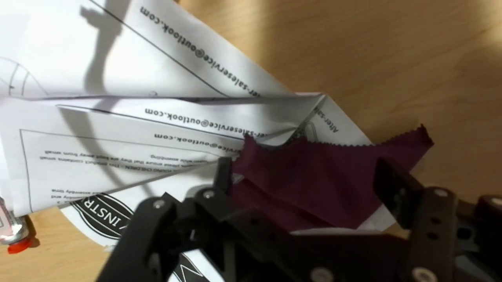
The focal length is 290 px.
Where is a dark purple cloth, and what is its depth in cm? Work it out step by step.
Location: (307, 183)
Endpoints: (330, 144), (335, 227)
Span in pixels = √((335 − 330)² + (227 − 144)²) = 83 px
Physical span ≈ 6.0 cm
Depth = focal length × physical span / span in pixels = 290 × 6.0 / 83 = 21.0 cm
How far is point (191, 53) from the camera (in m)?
0.185
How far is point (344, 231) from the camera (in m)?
0.210
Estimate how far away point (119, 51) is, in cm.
18.8
